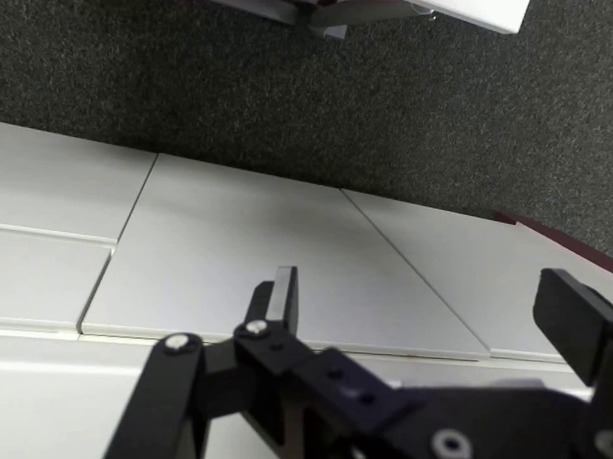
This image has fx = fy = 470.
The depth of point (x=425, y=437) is 7.3 cm.
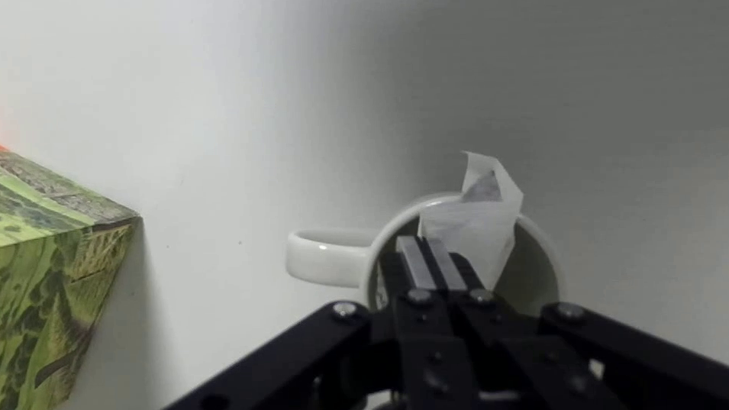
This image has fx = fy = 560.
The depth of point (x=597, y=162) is 28.5 cm.
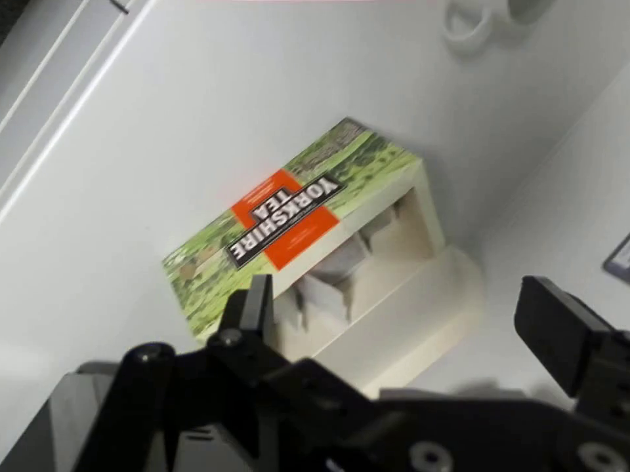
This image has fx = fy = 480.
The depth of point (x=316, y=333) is 49.3 cm.
